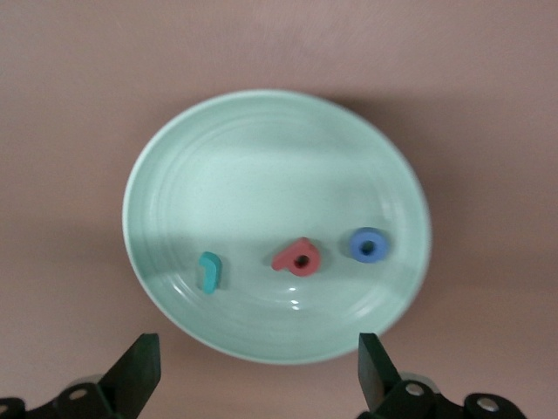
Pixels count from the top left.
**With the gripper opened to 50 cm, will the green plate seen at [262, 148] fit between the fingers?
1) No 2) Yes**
2) Yes

